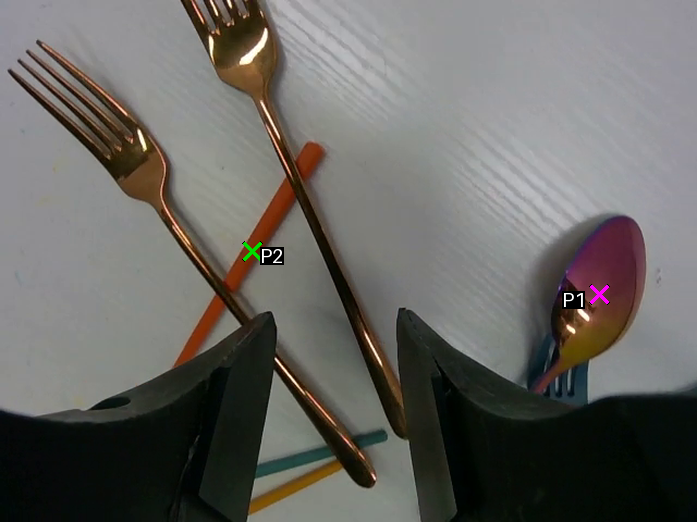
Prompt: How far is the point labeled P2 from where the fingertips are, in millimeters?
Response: 48 mm.

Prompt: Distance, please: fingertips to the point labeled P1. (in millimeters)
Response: 94 mm.

